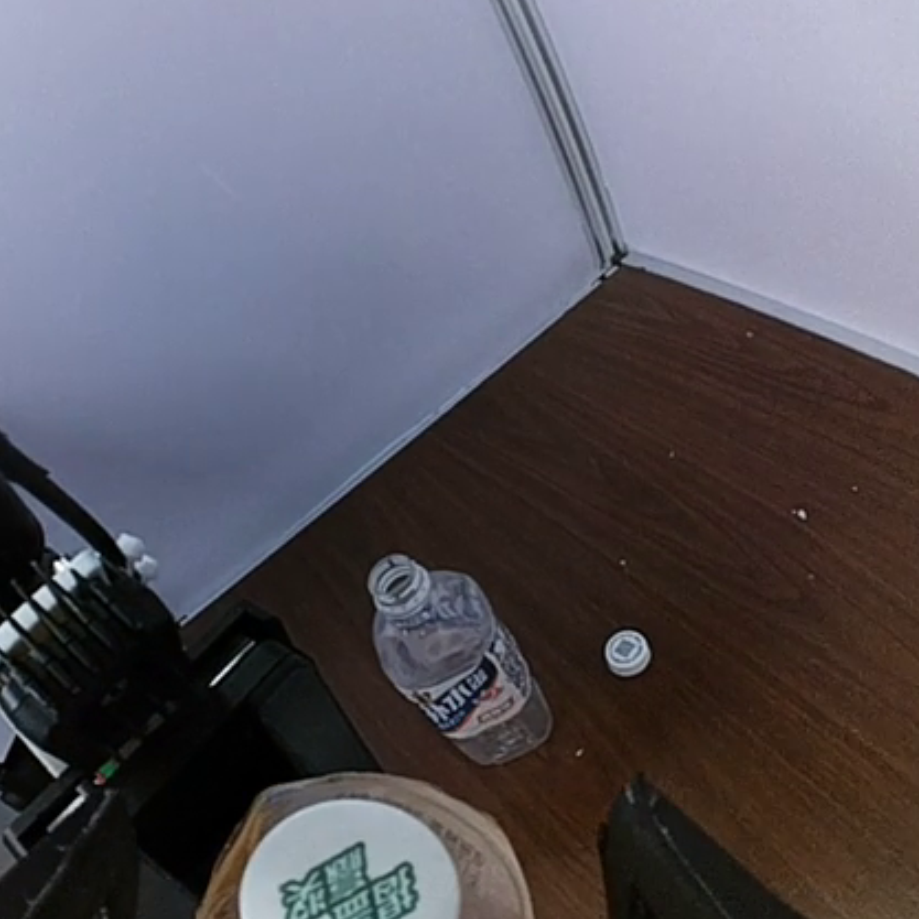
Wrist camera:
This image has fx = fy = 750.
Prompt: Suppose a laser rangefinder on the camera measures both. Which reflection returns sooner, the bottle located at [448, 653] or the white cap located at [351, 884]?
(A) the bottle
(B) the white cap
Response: B

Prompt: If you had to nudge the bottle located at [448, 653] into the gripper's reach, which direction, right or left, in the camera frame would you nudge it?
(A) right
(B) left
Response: B

